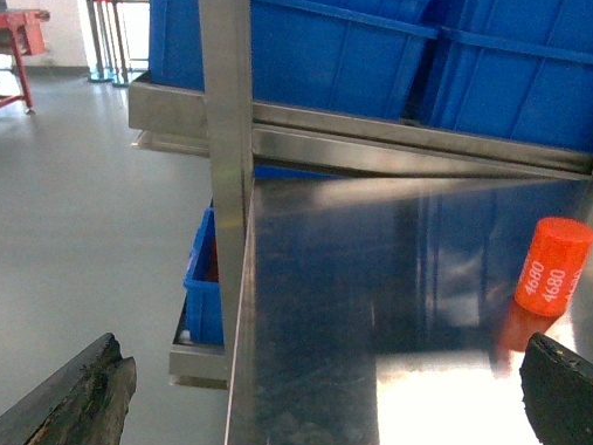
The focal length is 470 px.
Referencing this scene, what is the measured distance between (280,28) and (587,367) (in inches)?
30.13

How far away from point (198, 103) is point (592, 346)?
0.584 m

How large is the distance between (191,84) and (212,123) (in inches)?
5.37

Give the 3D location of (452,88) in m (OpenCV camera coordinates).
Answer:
(0.249, -0.215, 0.773)

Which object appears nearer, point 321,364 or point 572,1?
point 321,364

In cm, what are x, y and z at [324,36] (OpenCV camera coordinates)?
(4.4, -29.9, 77.5)

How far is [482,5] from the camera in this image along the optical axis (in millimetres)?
717

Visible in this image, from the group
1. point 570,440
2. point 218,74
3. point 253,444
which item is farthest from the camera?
point 218,74

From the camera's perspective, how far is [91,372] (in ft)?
0.268

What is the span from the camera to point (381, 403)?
0.344 metres

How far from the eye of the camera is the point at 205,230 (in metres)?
1.134

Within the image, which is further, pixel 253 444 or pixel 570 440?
pixel 253 444

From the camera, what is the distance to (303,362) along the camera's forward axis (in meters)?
0.380

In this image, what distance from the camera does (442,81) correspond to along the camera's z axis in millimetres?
782

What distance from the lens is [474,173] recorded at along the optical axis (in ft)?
2.516

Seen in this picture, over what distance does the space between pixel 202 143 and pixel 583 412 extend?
0.718 metres

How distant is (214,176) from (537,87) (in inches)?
20.99

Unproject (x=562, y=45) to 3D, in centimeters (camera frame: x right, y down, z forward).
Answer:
(40.6, -27.2, 74.3)

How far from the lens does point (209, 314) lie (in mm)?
978

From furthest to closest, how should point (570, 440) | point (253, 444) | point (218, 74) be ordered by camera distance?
point (218, 74) → point (253, 444) → point (570, 440)

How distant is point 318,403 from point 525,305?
0.235 metres

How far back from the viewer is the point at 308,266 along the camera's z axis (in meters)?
0.512

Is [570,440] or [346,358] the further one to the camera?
[346,358]
